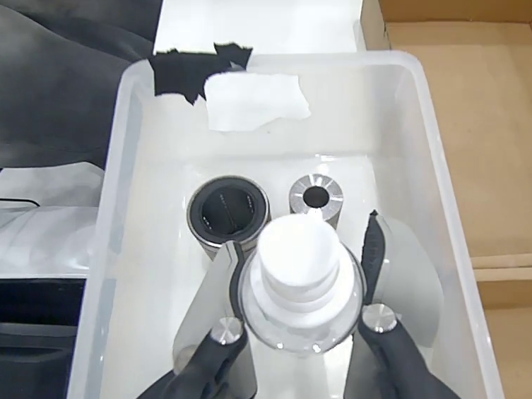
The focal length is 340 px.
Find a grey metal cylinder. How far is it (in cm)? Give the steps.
Position in the image: (312, 194)
Edge pixels: (291, 187), (342, 206)
Size in the image = √((342 − 291)² + (206 − 187)²) = 54 px
Real size ≈ 3.8 cm
Distance from the camera = focal length × real size ÷ size in the image = 340 × 3.8 ÷ 54 = 23.9 cm
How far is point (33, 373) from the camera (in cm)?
50.3
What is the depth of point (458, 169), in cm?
30.2
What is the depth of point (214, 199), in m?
0.22
